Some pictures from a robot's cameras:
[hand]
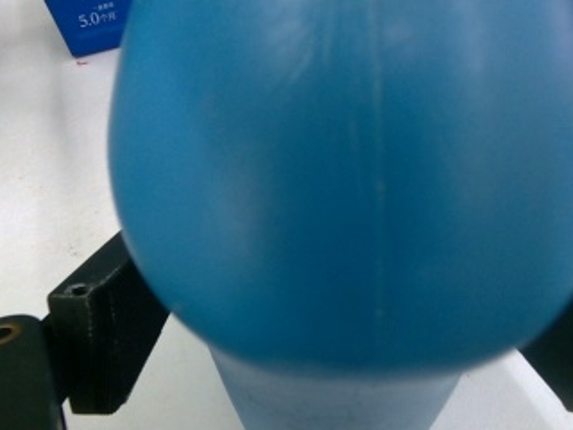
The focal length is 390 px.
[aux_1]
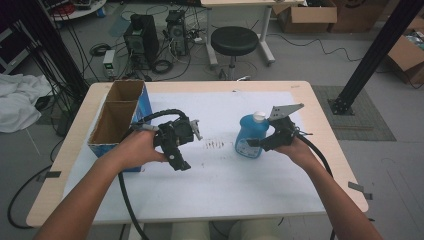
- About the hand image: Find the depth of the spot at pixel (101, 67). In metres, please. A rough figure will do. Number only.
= 0.35
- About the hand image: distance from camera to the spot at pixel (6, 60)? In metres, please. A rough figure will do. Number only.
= 0.37
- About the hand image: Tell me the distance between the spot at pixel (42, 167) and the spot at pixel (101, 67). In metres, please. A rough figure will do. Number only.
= 0.13
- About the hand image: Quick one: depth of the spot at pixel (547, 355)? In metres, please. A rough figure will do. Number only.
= 0.08
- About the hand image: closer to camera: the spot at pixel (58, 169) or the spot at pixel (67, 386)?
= spot at pixel (67, 386)
